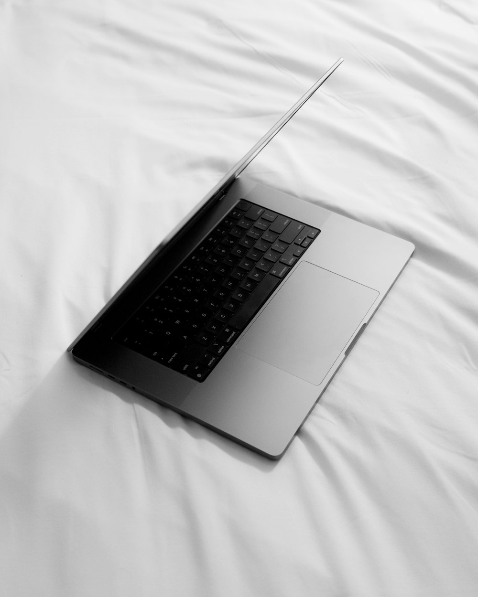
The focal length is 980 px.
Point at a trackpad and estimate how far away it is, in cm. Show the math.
Pixel: (309, 322)
Edge pixels: (261, 359), (356, 283)
Apparent span = √((356 − 261)² + (359 − 283)²) = 122 px
True span ≈ 13.5 cm
Depth = focal length × true span ÷ apparent span = 980 × 13.5 ÷ 122 = 108.4 cm
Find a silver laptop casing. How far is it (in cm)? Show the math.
Pixel: (247, 372)
Edge pixels: (157, 402), (375, 229)
Apparent span = √((375 − 157)² + (402 − 229)²) = 278 px
True span ≈ 30.0 cm
Depth = focal length × true span ÷ apparent span = 980 × 30.0 ÷ 278 = 105.8 cm
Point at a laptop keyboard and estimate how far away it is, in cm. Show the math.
Pixel: (217, 289)
Edge pixels: (150, 357), (288, 218)
Apparent span = √((288 − 150)² + (357 − 218)²) = 196 px
True span ≈ 22.1 cm
Depth = focal length × true span ÷ apparent span = 980 × 22.1 ÷ 196 = 110.5 cm
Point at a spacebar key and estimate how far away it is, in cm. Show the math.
Pixel: (254, 302)
Edge pixels: (233, 326), (275, 277)
Apparent span = √((275 − 233)² + (326 − 277)²) = 65 px
True span ≈ 7.2 cm
Depth = focal length × true span ÷ apparent span = 980 × 7.2 ÷ 65 = 108.6 cm
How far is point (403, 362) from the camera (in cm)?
105.5
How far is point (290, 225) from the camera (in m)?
1.197
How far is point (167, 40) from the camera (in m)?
1.465
